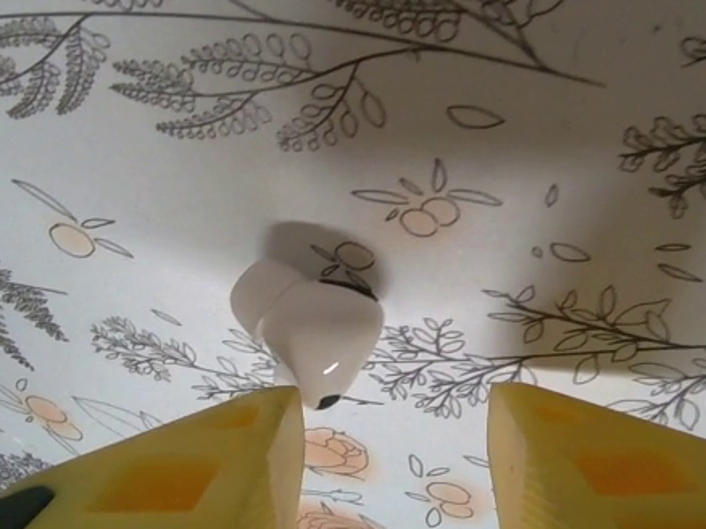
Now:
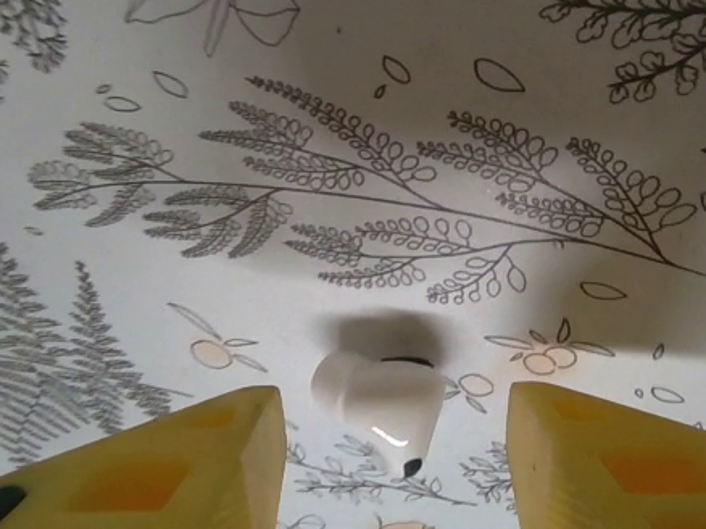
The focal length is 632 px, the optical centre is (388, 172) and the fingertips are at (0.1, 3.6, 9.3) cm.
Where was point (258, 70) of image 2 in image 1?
out of view
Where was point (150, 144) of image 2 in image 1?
out of view
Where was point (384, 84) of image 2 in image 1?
out of view
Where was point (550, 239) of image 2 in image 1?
[401, 49]
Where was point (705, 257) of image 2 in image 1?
[589, 56]
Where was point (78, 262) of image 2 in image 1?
out of view
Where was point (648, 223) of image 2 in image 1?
[514, 13]
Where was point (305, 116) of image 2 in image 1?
out of view
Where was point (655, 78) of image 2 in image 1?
out of view
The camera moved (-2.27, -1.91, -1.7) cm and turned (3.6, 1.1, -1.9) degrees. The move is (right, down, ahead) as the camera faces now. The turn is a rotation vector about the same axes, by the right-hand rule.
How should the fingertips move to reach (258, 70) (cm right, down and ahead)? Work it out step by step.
In image 1: out of view, so can't triangulate
Depth by eye ≈ 8.8 cm
Right of the camera = (x - centre x) × depth / focal length = (258 - 388) × 8.8 / 632 = -1.8 cm
Down from the camera = (y - centre y) × depth / focal length = (70 - 172) × 8.8 / 632 = -1.4 cm
Offset = (right, down, depth) - fingertips = (-1.8, -1.4, 8.8) - (0.1, 3.6, 9.3) = (-1.9, -5.0, -0.5) cm
Between the fingers? no
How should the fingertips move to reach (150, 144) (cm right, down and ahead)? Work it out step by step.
In image 1: out of view, so can't triangulate
Depth by eye ≈ 10.0 cm
Right of the camera = (x - centre x) × depth / focal length = (150 - 388) × 10.0 / 632 = -3.8 cm
Down from the camera = (y - centre y) × depth / focal length = (144 - 172) × 10.0 / 632 = -0.4 cm
Offset = (right, down, depth) - fingertips = (-3.8, -0.4, 10.0) - (0.1, 3.6, 9.3) = (-3.9, -4.0, 0.7) cm
Between the fingers? no
